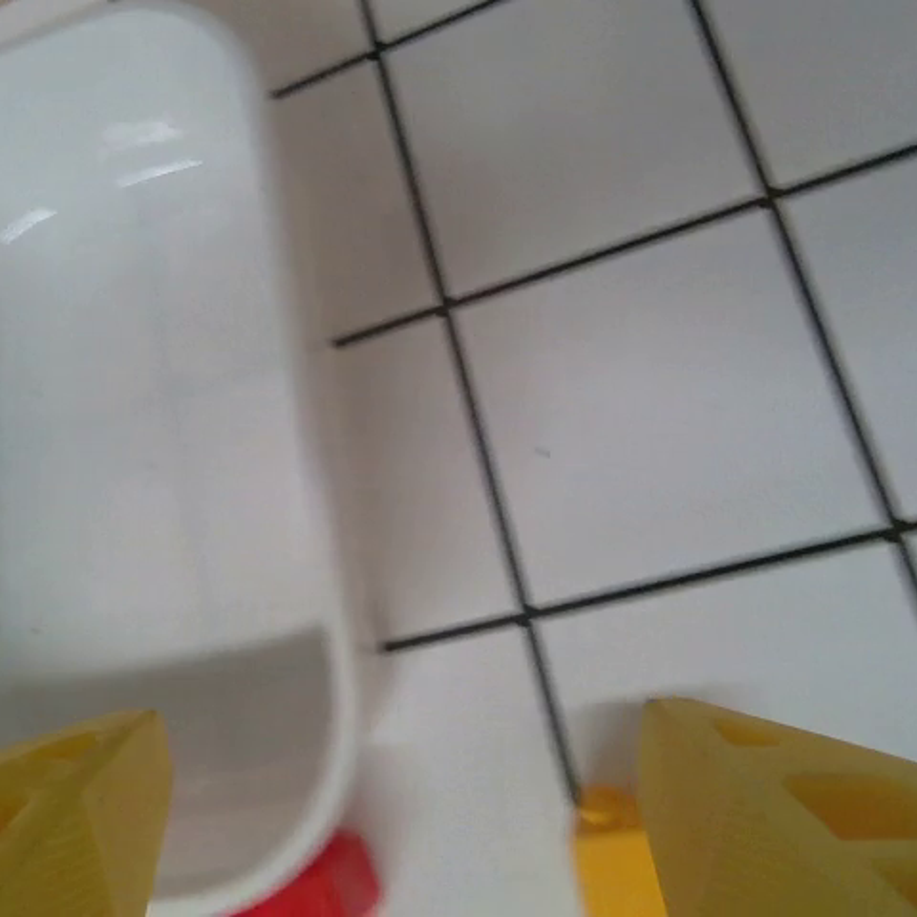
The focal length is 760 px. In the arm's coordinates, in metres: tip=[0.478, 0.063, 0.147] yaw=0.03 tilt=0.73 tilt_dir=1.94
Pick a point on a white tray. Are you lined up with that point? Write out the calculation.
White tray: at (39, 478)
Where the gripper would land if it went straight down: (529, 676)
Offset right in the image ≈ -0.170 m
Offset up in the image ≈ 0.070 m
Image right, in the arm's axes = (cos(yaw), sin(yaw)) = (cos(0.03), sin(0.03)) = (1.000, 0.030)
Image up, in the arm's axes = (-sin(yaw), cos(yaw)) = (-0.030, 1.000)
Move = offset right × image right + offset up × image up = -0.170 × (1.000, 0.030) + 0.070 × (-0.030, 1.000) = (-0.172, 0.065) m
Target = tip + move = (0.478, 0.063) + (-0.172, 0.065) = (0.306, 0.128) m
Distance to move = √((-0.172)² + 0.065²) = 0.184 m
Lined up (within 0.02 m)? 0.184 ≥ 0.02, so no
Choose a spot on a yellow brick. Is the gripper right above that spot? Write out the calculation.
Yellow brick: at (614, 872)
Where the gripper would land if it went straight down: (529, 676)
Offset right in the image ≈ 0.021 m
Offset up in the image ≈ -0.043 m
Image right, in the arm's axes = (cos(yaw), sin(yaw)) = (cos(0.03), sin(0.03)) = (1.000, 0.030)
Image up, in the arm's axes = (-sin(yaw), cos(yaw)) = (-0.030, 1.000)
Move = offset right × image right + offset up × image up = 0.021 × (1.000, 0.030) + (-0.043) × (-0.030, 1.000) = (0.022, -0.042) m
Target = tip + move = (0.478, 0.063) + (0.022, -0.042) = (0.500, 0.021) m
Distance to move = √(0.022² + (-0.042)²) = 0.047 m
Lined up (within 0.02 m)? 0.047 ≥ 0.02, so no
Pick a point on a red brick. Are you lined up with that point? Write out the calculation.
Red brick: at (337, 883)
Where the gripper would land if it went straight down: (529, 676)
Offset right in the image ≈ -0.051 m
Offset up in the image ≈ -0.052 m
Image right, in the arm's axes = (cos(yaw), sin(yaw)) = (cos(0.03), sin(0.03)) = (1.000, 0.030)
Image up, in the arm's axes = (-sin(yaw), cos(yaw)) = (-0.030, 1.000)
Move = offset right × image right + offset up × image up = -0.051 × (1.000, 0.030) + (-0.052) × (-0.030, 1.000) = (-0.049, -0.054) m
Target = tip + move = (0.478, 0.063) + (-0.049, -0.054) = (0.429, 0.009) m
Distance to move = √((-0.049)² + (-0.054)²) = 0.073 m
Lined up (within 0.02 m)? 0.073 ≥ 0.02, so no
